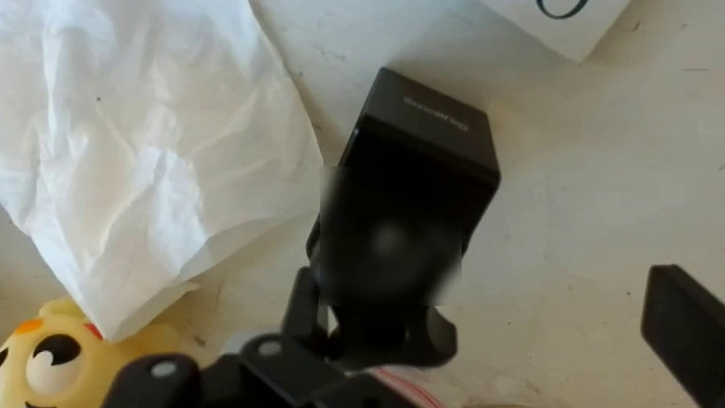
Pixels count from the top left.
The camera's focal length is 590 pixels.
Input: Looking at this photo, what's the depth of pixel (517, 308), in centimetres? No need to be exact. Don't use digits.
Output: Twenty-eight centimetres
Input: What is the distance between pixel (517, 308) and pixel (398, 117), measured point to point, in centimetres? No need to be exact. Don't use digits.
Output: Fourteen centimetres
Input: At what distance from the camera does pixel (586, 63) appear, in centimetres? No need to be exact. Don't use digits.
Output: Twenty-three centimetres
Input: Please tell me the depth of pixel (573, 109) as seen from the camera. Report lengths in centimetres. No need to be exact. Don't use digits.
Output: Twenty-three centimetres
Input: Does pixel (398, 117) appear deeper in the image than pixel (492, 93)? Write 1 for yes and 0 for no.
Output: 0
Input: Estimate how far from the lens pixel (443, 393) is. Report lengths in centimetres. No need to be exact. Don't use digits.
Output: Thirty-one centimetres
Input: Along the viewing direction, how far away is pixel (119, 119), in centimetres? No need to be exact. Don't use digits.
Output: Twenty-four centimetres
